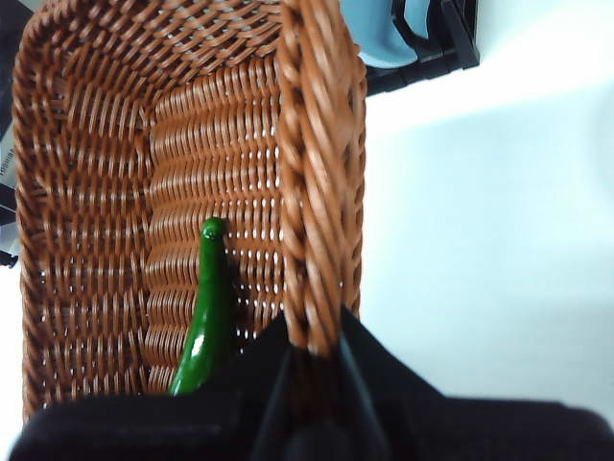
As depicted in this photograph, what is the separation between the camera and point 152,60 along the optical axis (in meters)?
0.228

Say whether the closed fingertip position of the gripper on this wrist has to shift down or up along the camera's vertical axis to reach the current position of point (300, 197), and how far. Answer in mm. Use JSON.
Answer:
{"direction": "up", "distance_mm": 34}

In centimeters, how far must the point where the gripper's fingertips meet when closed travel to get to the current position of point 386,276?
25.1

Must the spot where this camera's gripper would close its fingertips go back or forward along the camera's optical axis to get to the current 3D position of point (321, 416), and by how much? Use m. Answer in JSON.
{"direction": "back", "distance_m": 0.029}

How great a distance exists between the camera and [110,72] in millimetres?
237

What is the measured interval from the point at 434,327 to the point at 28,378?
261 mm

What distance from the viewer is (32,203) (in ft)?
0.725

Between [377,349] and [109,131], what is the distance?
0.701ft

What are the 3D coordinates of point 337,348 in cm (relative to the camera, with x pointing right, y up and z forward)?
(0.6, -2.9, 10.7)

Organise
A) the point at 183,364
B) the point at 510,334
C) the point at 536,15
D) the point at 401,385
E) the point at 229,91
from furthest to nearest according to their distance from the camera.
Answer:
1. the point at 536,15
2. the point at 510,334
3. the point at 229,91
4. the point at 183,364
5. the point at 401,385

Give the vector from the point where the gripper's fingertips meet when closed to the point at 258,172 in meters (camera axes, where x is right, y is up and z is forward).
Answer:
(-0.027, 0.053, 0.073)

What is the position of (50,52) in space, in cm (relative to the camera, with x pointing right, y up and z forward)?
(-13.6, 9.1, 22.2)

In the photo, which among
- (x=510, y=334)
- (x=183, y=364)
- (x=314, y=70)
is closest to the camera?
(x=314, y=70)

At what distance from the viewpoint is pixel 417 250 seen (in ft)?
1.211

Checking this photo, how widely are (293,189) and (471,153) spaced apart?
31.2cm

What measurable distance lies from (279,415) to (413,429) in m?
0.042

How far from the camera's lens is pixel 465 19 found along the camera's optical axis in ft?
1.289

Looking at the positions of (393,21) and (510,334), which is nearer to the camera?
(510,334)

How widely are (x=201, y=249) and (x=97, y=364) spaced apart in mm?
89

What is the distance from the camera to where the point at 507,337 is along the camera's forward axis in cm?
30.1

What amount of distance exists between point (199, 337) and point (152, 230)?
3.41 inches

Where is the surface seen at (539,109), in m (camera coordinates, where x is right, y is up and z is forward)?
(0.186, 0.100, 0.360)

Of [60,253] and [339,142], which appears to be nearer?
[339,142]

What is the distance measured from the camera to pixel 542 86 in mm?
367

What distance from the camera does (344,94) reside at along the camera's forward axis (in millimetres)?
118

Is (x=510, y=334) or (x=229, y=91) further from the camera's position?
(x=510, y=334)

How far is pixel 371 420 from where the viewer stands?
81 millimetres
